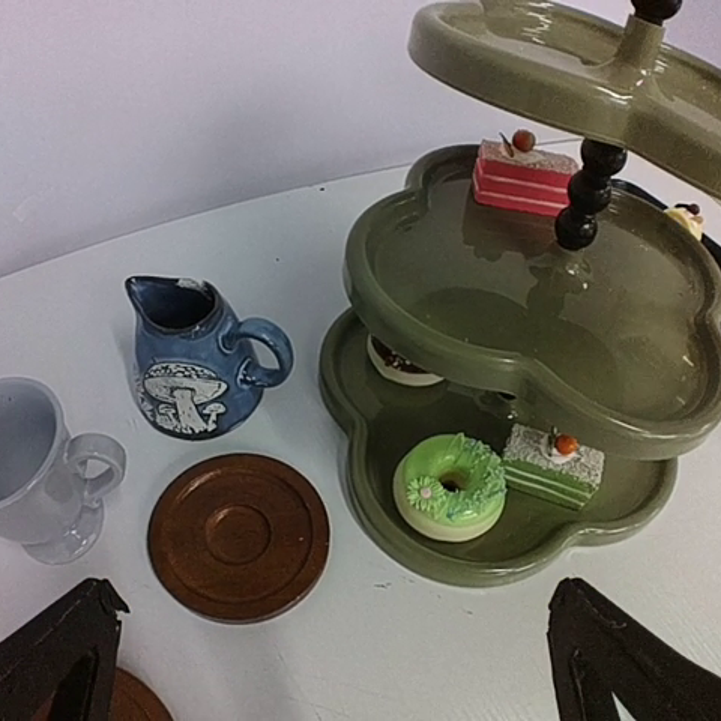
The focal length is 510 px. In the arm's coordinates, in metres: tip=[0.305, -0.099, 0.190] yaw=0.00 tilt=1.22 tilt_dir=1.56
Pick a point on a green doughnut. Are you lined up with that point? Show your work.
Green doughnut: at (449, 479)
Where the gripper would land if it went straight down: (326, 701)
Offset right in the picture ≈ 0.074 m
Offset up in the picture ≈ 0.126 m
Picture right, in the arm's axes = (cos(yaw), sin(yaw)) = (cos(0.00), sin(0.00)) = (1.000, 0.000)
Picture up, in the arm's axes = (-sin(yaw), cos(yaw)) = (0.000, 1.000)
Move = offset right * picture right + offset up * picture up = 0.074 * (1.000, 0.000) + 0.126 * (0.000, 1.000) = (0.074, 0.126) m
Goal = tip + move = (0.305, -0.099) + (0.074, 0.126) = (0.379, 0.027) m
Distance to move = sqrt(0.074^2 + 0.126^2) = 0.146 m
Lined up (within 0.02 m)? 0.146 >= 0.02, so no
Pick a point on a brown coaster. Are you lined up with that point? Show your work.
Brown coaster: at (239, 524)
Where the gripper would land if it went straight down: (326, 701)
Offset right in the picture ≈ -0.053 m
Offset up in the picture ≈ 0.103 m
Picture right, in the arm's axes = (cos(yaw), sin(yaw)) = (cos(0.00), sin(0.00)) = (1.000, 0.000)
Picture up, in the arm's axes = (-sin(yaw), cos(yaw)) = (0.000, 1.000)
Move = offset right * picture right + offset up * picture up = -0.053 * (1.000, 0.000) + 0.103 * (0.000, 1.000) = (-0.053, 0.103) m
Goal = tip + move = (0.305, -0.099) + (-0.053, 0.103) = (0.252, 0.004) m
Distance to move = sqrt((-0.053)^2 + 0.103^2) = 0.116 m
Lined up (within 0.02 m)? 0.116 >= 0.02, so no
